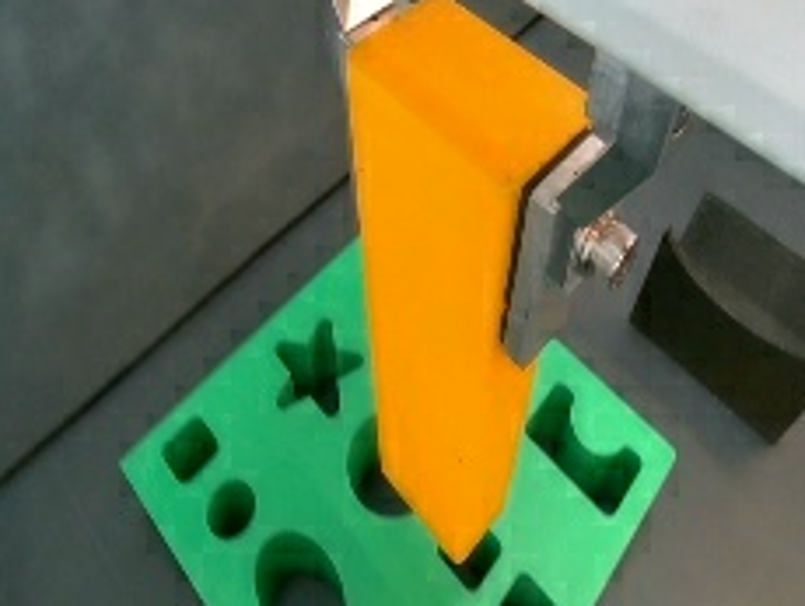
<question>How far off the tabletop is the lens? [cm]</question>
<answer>33.1 cm.</answer>
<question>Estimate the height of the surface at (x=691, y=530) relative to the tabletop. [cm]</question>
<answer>0.0 cm.</answer>
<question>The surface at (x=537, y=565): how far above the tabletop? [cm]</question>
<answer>4.7 cm.</answer>
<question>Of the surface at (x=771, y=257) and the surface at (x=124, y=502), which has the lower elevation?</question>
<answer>The surface at (x=124, y=502).</answer>
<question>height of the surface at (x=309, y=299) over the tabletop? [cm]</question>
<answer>4.6 cm.</answer>
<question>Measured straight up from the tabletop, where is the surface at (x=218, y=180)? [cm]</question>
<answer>4.6 cm.</answer>
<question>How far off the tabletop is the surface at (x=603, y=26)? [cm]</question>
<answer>29.1 cm.</answer>
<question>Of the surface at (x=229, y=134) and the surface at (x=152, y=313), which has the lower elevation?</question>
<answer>The surface at (x=152, y=313).</answer>
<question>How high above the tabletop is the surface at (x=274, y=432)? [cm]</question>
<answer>4.5 cm.</answer>
